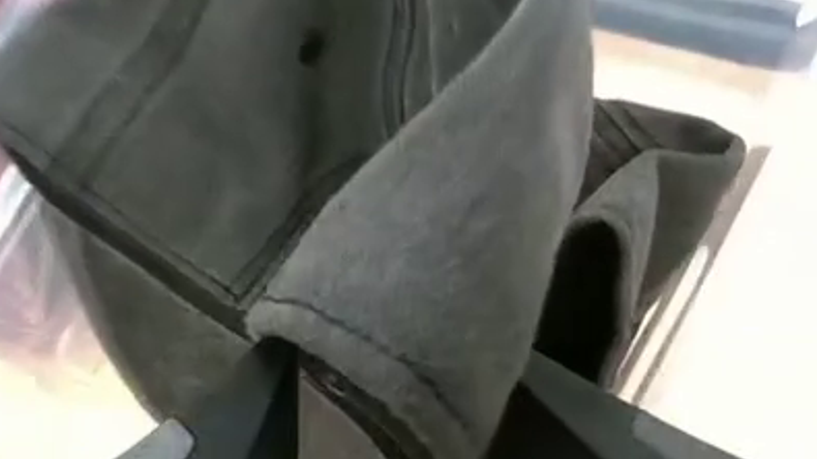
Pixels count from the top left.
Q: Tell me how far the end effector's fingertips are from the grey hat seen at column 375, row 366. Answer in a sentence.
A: The Euclidean distance from the gripper fingertips to the grey hat seen at column 375, row 366 is 2.5 centimetres.
